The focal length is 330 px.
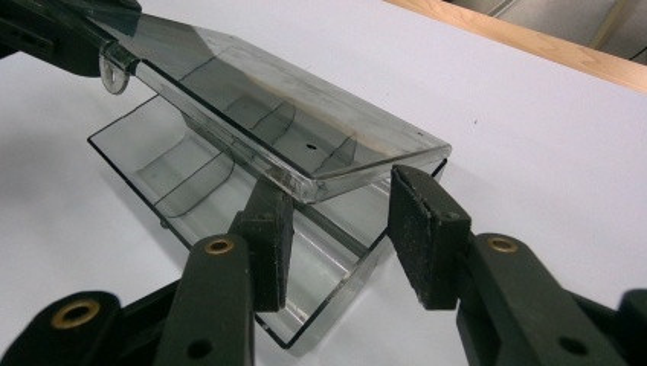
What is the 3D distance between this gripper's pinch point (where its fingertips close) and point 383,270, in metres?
0.090

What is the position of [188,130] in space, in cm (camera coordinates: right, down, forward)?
(-10.4, -4.1, 25.7)

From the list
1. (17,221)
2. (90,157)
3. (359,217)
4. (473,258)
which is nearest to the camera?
(473,258)

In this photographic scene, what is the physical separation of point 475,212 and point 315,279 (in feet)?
0.349

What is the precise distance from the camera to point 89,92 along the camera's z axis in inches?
12.27

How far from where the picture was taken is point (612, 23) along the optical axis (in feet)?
3.818

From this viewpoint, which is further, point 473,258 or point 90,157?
point 90,157

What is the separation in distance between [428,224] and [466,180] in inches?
6.39

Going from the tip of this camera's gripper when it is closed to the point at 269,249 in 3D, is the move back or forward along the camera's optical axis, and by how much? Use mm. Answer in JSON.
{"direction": "back", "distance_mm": 40}

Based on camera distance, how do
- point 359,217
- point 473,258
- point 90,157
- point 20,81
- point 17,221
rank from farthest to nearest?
1. point 20,81
2. point 90,157
3. point 17,221
4. point 359,217
5. point 473,258

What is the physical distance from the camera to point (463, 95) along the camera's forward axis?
267mm

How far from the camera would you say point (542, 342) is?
0.046 m

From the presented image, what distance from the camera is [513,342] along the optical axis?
0.049 metres

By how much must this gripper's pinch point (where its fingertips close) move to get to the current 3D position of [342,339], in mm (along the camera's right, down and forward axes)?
(1, 73, 55)

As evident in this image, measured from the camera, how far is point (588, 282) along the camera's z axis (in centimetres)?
17.4

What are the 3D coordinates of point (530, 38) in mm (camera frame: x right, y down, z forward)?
(214, -148, 339)

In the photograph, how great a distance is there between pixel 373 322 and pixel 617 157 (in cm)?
19.8

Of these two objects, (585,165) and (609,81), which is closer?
(585,165)

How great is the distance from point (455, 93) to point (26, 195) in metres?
0.337

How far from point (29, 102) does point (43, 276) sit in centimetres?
20.1

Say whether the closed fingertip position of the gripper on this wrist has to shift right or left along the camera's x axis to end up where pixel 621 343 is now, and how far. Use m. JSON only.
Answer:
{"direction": "right", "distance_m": 0.041}

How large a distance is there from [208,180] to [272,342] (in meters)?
0.116

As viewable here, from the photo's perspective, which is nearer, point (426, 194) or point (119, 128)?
point (426, 194)

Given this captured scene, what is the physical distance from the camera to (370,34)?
33.2 centimetres

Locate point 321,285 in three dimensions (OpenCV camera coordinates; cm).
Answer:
(-0.1, 5.7, 18.3)

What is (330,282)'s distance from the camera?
0.599 feet

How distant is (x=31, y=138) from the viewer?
28.0cm
